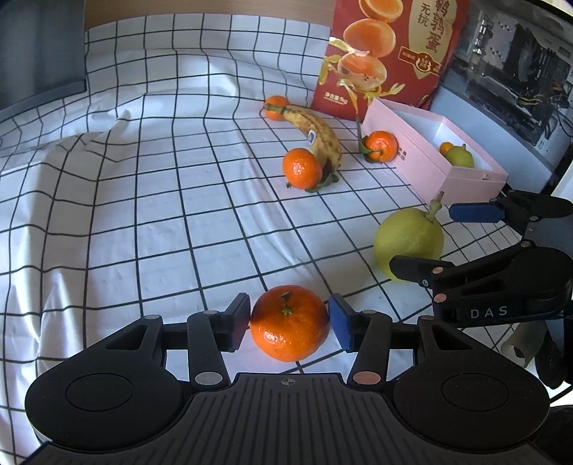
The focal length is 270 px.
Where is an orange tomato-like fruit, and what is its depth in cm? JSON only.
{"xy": [289, 317], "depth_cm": 12.5}
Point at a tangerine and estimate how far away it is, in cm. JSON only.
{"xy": [383, 142], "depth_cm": 33.7}
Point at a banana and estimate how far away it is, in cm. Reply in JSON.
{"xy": [325, 146], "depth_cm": 29.9}
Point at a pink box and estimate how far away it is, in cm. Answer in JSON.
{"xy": [490, 178], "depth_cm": 31.8}
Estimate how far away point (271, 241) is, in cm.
23.0
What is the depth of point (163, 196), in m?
0.24
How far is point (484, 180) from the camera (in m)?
0.31
